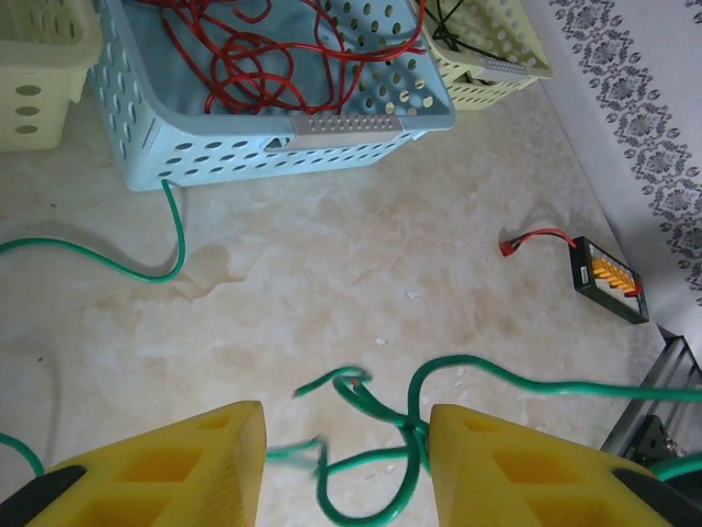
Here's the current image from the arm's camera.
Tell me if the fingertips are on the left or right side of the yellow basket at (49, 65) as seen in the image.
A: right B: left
A

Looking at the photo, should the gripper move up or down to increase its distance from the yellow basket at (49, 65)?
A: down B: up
A

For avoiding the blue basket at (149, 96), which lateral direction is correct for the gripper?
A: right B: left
A

